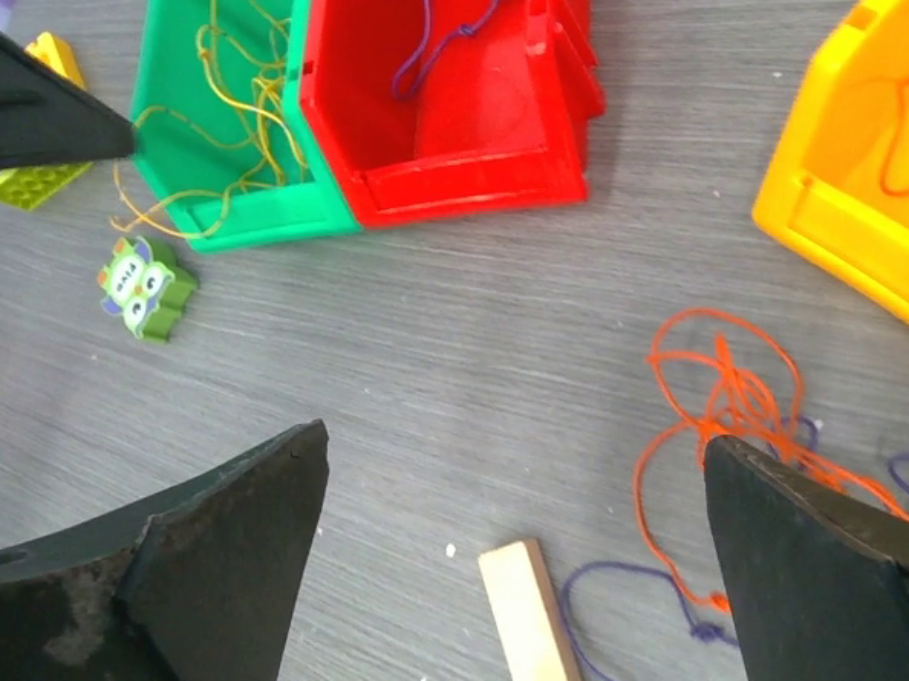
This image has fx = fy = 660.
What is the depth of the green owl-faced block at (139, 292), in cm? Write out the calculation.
True size ≈ 5.4 cm
Endpoints: (122, 319), (170, 248)
Size in the image = √((170 - 122)² + (319 - 248)²) = 86 px
Distance from the camera = focal length × true size / size in the image = 660 × 5.4 / 86 = 41.4 cm
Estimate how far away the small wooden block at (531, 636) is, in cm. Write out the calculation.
True size ≈ 2.8 cm
Endpoints: (502, 646), (563, 627)
Size in the image = √((563 - 502)² + (646 - 627)²) = 64 px
Distance from the camera = focal length × true size / size in the image = 660 × 2.8 / 64 = 28.9 cm
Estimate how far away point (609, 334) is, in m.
0.300
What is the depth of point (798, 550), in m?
0.099
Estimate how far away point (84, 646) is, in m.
0.069
